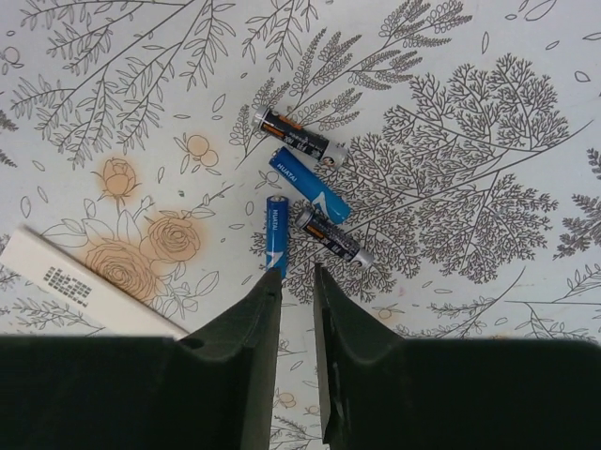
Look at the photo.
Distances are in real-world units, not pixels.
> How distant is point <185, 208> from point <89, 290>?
Just about 7.6 centimetres.
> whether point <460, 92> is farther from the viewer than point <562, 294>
No.
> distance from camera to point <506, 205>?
It's roughly 17.1 centimetres from the lens.
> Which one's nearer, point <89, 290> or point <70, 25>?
That would be point <70, 25>.
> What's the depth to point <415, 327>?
The camera is 20.5 centimetres from point <415, 327>.
